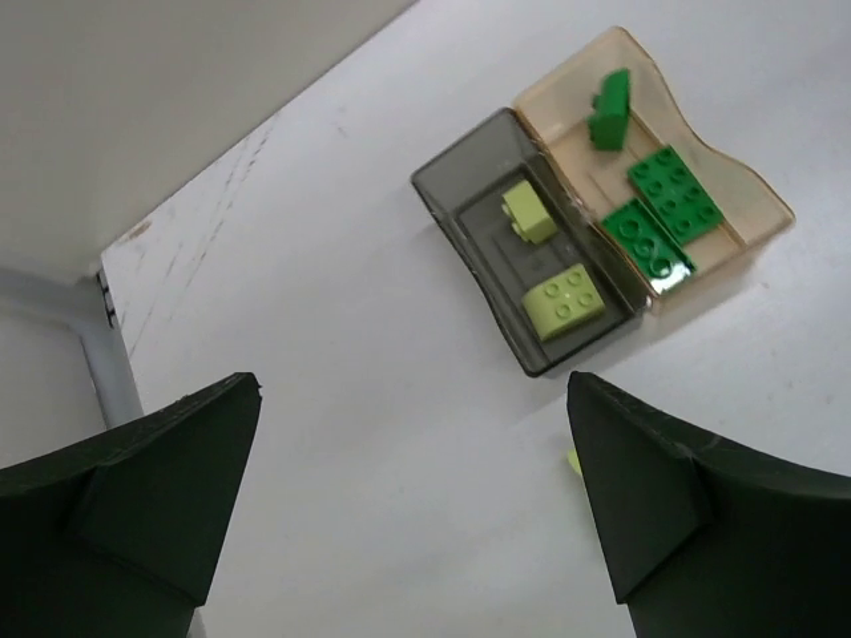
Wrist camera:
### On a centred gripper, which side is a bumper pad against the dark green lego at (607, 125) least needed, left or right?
left

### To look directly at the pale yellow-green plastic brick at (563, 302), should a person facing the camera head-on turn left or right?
left

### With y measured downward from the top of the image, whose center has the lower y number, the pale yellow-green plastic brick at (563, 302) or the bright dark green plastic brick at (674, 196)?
the bright dark green plastic brick

